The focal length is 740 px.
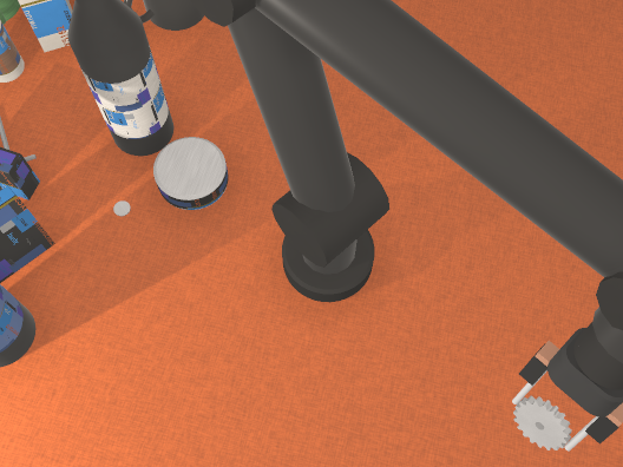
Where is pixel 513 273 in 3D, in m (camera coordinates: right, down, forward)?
(0.238, 0.046, 0.858)

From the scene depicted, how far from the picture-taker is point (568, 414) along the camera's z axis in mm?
790

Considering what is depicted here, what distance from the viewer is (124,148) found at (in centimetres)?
91.2

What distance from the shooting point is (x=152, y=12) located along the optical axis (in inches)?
38.61

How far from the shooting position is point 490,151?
19.32 inches

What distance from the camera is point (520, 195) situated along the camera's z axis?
499mm

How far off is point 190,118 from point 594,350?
582mm

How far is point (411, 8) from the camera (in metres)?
1.019

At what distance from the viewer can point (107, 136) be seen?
0.933 metres

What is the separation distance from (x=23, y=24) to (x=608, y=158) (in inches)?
30.97

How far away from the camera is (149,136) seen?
88.8 cm

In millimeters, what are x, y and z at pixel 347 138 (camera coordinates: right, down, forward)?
(46, -120, 933)

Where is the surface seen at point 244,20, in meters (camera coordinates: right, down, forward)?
(-0.048, -0.153, 0.535)

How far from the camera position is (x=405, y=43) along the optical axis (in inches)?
19.19
